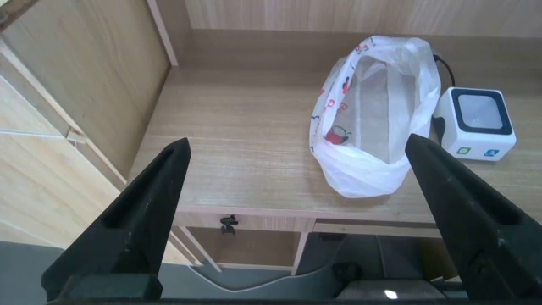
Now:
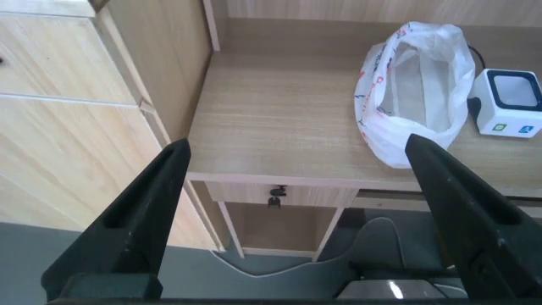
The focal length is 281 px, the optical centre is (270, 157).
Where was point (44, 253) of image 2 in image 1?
[15, 269]
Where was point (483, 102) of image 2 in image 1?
[447, 122]
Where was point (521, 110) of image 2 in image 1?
[484, 133]
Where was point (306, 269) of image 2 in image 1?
[287, 282]
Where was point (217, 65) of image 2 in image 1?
[173, 82]
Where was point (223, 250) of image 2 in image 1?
[199, 264]
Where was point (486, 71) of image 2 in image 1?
[450, 90]
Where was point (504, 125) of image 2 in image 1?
[468, 149]
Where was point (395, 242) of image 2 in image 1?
[377, 255]
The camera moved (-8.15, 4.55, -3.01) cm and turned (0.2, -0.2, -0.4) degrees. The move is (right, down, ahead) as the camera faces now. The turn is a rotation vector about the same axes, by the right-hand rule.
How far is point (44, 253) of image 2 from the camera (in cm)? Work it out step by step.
In image 1: (15, 269)
Lens distortion: small
Corrected for the turn = (15, 269) rotated by (-0.2, 0.2, 0.4) degrees = (16, 268)
Disparity in x = 16 − 44 = -28 px
Pixels from centre = 16 − 270 = -254 px
Depth = (focal length × move right − pixels from centre × move ahead) / disparity = (281 × (-8.15) − (-254) × (-3.01)) / (-28) = (-2290.15 − 764.54) / (-28) = -3054.69 / (-28) = 109.1 cm
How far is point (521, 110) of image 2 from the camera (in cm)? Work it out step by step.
In image 1: (484, 133)
Lens distortion: small
Corrected for the turn = (484, 133) rotated by (-0.2, 0.2, 0.4) degrees = (486, 135)
Disparity in x = 486 − 521 = -35 px
Pixels from centre = 486 − 270 = 216 px
Depth = (focal length × move right − pixels from centre × move ahead) / disparity = (281 × (-8.15) − 216 × (-3.01)) / (-35) = (-2290.15 − (-650.16)) / (-35) = -1639.99 / (-35) = 46.9 cm
